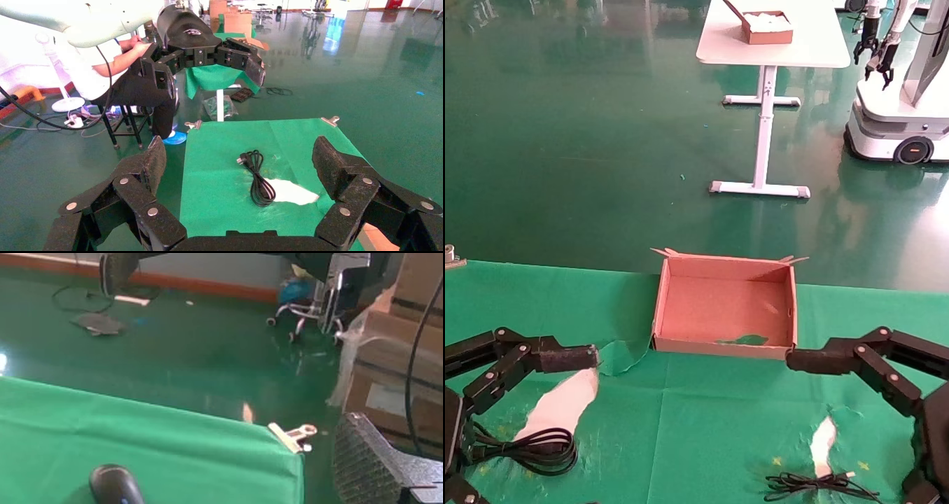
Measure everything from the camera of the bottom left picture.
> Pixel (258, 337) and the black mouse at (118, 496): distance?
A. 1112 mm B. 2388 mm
B
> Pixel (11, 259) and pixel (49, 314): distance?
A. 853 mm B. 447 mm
A
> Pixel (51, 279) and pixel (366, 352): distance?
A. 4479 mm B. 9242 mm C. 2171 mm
C
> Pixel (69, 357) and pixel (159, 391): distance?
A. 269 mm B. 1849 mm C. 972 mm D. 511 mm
D
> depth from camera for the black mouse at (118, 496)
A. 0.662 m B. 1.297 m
A
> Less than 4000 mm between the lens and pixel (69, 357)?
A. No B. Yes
B
